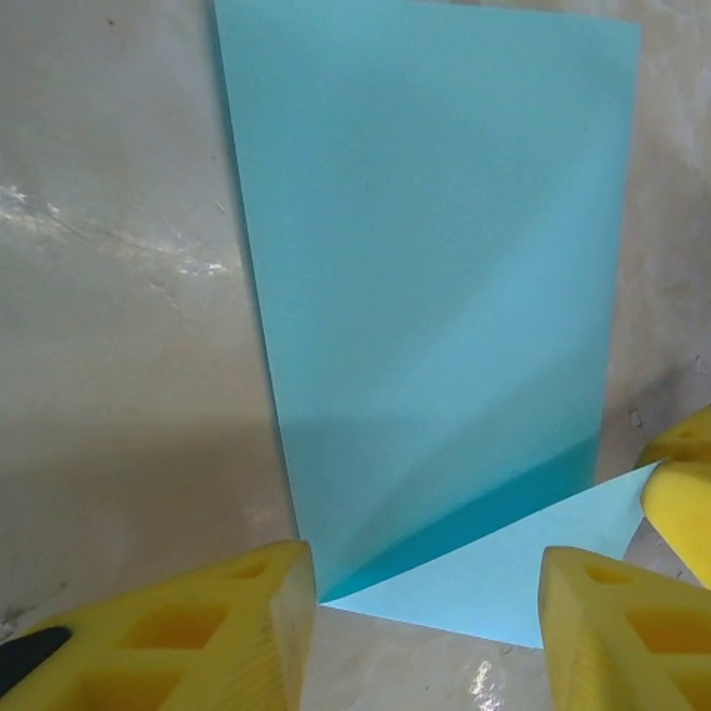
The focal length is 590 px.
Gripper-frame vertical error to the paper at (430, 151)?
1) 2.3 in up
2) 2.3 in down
1
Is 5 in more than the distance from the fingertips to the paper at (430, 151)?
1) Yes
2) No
1
